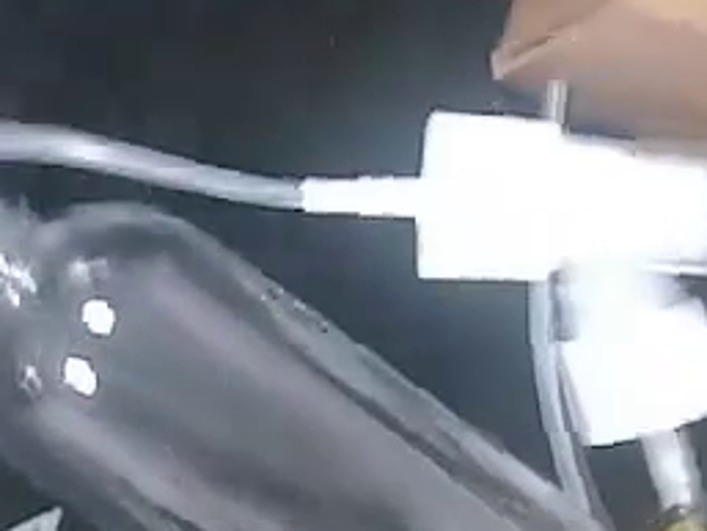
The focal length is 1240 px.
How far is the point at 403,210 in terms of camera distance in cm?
22.4

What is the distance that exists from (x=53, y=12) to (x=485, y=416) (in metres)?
0.108

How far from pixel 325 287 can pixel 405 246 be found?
0.054 feet

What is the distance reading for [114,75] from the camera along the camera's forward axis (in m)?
0.229

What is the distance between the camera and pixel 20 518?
0.689ft

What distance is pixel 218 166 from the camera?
0.228m

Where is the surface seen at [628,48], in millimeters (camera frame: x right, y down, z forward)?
(43, -34, 204)

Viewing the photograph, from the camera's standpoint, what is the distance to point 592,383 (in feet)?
0.687

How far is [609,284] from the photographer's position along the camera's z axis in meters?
0.207

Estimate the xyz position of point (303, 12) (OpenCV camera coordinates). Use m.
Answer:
(-0.009, -0.047, 0.237)

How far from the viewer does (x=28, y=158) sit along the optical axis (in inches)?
8.76

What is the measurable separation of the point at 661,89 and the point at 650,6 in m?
0.023

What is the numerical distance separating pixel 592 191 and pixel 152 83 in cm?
8.2

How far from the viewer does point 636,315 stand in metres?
0.207

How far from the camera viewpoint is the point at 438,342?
227 millimetres

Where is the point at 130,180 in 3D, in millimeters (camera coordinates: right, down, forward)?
(-40, -15, 224)
